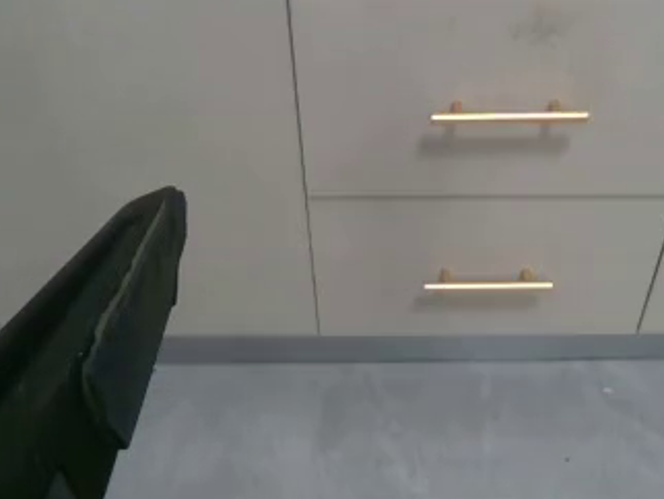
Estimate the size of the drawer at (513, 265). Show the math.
True span: about 37.9 cm
Edge pixels: (316, 267), (654, 265)
Span in pixels = sqrt((654 - 316)^2 + (267 - 265)^2) = 338 px
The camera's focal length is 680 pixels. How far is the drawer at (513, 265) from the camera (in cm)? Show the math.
Distance = focal length * true span / span in pixels = 680 * 37.9 / 338 = 76.2 cm
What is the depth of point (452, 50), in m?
0.60
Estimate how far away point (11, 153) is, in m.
0.67
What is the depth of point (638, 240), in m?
0.73
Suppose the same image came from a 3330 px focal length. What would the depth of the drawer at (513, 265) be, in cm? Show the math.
Distance = focal length * true span / span in pixels = 3330 * 37.9 / 338 = 373.4 cm
